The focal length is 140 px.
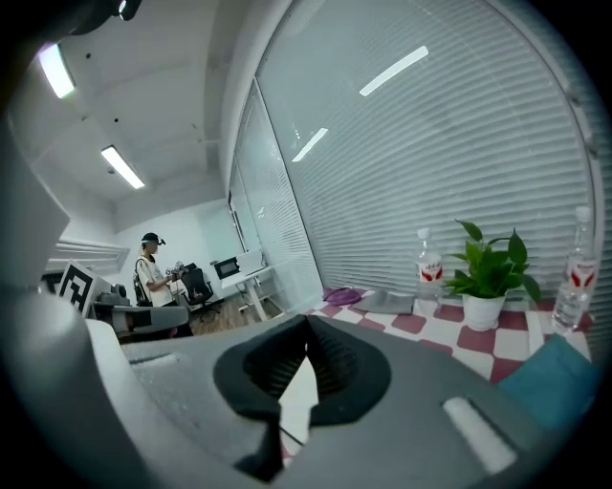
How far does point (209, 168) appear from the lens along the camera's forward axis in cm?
316.5

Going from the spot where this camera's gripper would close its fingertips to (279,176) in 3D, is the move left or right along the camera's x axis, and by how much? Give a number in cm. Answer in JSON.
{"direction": "left", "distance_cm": 16.9}

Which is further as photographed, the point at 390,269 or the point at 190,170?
the point at 190,170

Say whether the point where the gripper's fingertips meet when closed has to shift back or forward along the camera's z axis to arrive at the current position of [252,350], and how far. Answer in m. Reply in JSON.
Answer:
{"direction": "back", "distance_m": 0.051}

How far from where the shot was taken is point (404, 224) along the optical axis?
1.305ft

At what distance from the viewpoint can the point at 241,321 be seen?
6.999 feet

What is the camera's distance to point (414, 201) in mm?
351

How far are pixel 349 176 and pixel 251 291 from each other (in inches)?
67.87

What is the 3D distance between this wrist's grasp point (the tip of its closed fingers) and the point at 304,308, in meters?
1.297

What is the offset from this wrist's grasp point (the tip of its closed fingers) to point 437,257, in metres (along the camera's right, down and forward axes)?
(0.320, -0.018, 0.169)

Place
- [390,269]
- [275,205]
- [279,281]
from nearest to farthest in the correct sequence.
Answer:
[390,269] < [275,205] < [279,281]

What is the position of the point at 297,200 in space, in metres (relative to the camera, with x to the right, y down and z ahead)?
(-0.049, -0.251, 0.830)

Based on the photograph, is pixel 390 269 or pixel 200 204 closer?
pixel 390 269

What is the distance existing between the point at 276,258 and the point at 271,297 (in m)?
1.394

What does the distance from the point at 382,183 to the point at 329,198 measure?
0.254 m

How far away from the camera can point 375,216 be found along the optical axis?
18.63 inches

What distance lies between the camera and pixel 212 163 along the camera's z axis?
305.1 cm

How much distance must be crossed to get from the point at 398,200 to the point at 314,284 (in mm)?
742

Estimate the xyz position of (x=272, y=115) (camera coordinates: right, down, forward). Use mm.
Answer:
(-226, -848, 763)

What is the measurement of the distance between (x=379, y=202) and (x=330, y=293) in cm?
39.5

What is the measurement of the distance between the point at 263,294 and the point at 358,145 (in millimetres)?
2937

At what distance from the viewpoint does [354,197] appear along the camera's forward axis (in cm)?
51.8

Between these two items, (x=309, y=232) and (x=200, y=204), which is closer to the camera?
(x=309, y=232)

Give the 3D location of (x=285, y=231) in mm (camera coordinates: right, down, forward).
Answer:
(-156, -84, 1082)

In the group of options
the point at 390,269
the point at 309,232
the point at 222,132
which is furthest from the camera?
the point at 222,132

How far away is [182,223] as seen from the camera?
2875 millimetres

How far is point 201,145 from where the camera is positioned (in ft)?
7.581
